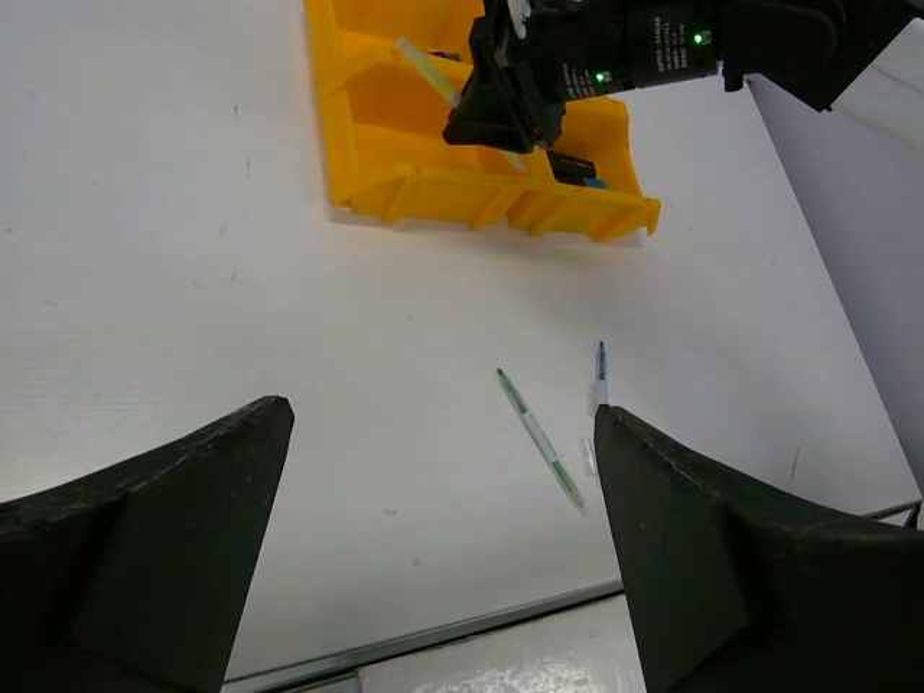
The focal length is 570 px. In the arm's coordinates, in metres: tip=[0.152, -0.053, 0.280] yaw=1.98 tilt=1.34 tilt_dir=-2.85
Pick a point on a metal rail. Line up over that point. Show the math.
Metal rail: pixel (432, 635)
Going straight down, the gripper lands at: (268, 531)
Offset right in the picture: about 0.119 m
Offset up in the picture: about -0.064 m
Picture right, in the arm's axes = (cos(yaw), sin(yaw)) = (cos(1.98), sin(1.98)) = (-0.398, 0.917)
Picture up, in the arm's axes = (-sin(yaw), cos(yaw)) = (-0.917, -0.398)
Move = offset right * picture right + offset up * picture up = 0.119 * (-0.398, 0.917) + (-0.064) * (-0.917, -0.398) = (0.011, 0.135) m
New position = tip + move = (0.152, -0.053) + (0.011, 0.135) = (0.163, 0.082) m
Length of the move = sqrt(0.011^2 + 0.135^2) = 0.135 m
Lined up before the move (within 0.02 m)? 0.135 >= 0.02, so no
